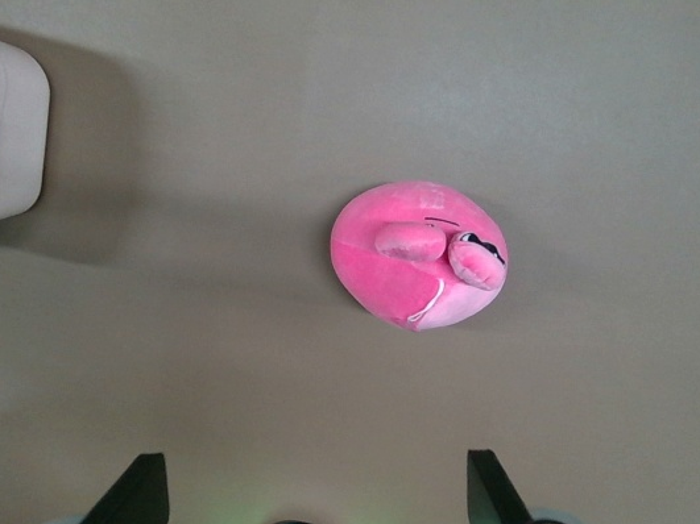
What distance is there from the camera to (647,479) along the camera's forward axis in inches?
25.66

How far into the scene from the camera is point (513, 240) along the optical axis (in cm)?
60.0

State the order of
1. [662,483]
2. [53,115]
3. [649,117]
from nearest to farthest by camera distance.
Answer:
[649,117]
[53,115]
[662,483]

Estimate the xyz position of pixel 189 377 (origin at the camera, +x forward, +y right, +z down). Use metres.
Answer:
(0.668, -0.212, 0.152)

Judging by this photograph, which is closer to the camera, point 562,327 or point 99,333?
point 562,327

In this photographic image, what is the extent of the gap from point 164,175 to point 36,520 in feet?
1.827

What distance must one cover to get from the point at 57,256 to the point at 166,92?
251 mm

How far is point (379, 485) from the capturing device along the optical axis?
0.683 metres

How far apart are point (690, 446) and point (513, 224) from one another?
374 millimetres

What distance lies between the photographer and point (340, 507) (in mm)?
696

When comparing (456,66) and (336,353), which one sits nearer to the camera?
(456,66)

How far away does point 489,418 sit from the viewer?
0.650m

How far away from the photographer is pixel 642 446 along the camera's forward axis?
64.3 centimetres

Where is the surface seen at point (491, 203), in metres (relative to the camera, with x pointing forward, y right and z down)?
(0.593, 0.163, -0.068)

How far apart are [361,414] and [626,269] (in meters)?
0.370

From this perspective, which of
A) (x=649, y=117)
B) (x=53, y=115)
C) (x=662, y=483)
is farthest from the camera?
(x=662, y=483)

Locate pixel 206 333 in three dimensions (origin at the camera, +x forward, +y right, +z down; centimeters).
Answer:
(65.3, -18.4, 9.2)

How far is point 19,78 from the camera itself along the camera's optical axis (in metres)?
0.523

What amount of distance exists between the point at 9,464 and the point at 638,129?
3.050ft

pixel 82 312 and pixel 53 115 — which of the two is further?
pixel 82 312

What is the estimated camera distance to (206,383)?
66.9cm

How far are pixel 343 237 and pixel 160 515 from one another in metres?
0.402

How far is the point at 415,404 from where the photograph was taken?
0.653 meters
